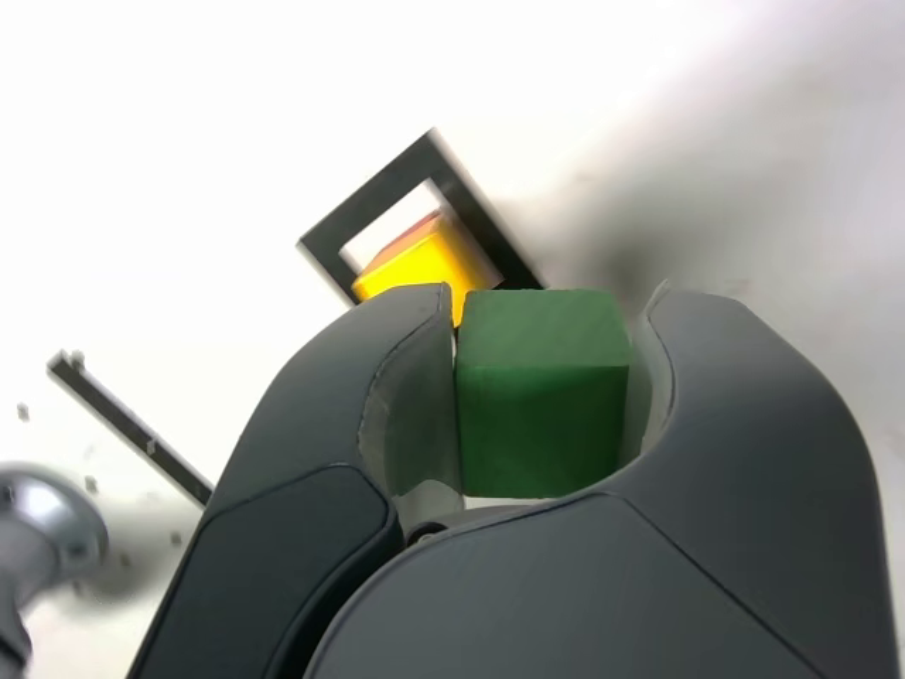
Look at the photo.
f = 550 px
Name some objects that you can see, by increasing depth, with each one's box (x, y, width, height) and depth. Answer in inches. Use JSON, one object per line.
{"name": "yellow cube", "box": [352, 214, 142, 113], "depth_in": 10.3}
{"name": "black square frame", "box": [298, 129, 245, 175], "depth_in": 11.3}
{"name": "black bar", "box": [48, 352, 164, 154], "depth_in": 14.6}

